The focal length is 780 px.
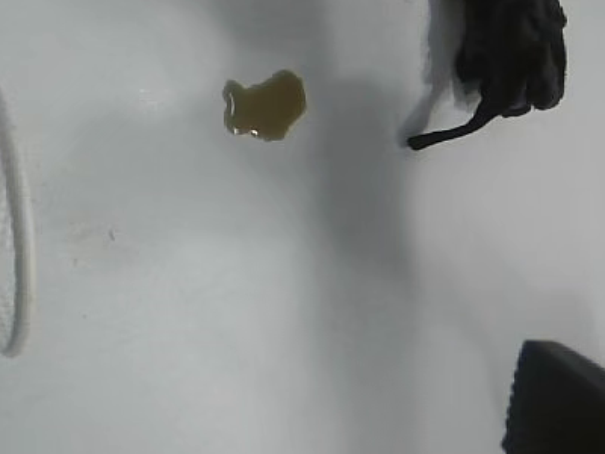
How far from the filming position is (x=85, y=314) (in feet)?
1.021

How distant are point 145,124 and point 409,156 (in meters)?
0.156

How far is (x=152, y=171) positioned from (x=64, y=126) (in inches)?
1.67

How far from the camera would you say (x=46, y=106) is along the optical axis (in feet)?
0.944

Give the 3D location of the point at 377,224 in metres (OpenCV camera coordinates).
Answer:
(0.038, -0.001, 0.408)

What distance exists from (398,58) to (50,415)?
23.7 centimetres

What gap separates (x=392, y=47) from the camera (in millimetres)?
395

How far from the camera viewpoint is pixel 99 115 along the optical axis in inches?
11.87

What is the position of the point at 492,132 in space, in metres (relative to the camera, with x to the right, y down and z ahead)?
(0.108, -0.054, 0.457)

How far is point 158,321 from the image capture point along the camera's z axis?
13.08 inches

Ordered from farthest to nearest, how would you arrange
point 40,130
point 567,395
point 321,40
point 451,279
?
1. point 451,279
2. point 321,40
3. point 40,130
4. point 567,395

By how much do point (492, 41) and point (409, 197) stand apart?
0.293 feet

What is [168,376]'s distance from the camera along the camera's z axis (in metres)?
0.339

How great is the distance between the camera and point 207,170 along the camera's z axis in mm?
337

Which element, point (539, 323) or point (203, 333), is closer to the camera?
point (203, 333)

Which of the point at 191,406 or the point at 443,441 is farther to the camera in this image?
the point at 443,441

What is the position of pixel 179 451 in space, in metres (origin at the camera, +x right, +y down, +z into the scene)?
(-0.055, 0.101, 0.349)

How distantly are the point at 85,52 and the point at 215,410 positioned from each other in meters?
0.170

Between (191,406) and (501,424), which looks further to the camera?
(501,424)

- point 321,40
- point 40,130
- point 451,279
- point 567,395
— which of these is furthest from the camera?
point 451,279

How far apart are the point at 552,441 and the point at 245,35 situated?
0.259m

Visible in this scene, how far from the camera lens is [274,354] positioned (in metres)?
0.376

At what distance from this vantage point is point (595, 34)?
1.662ft
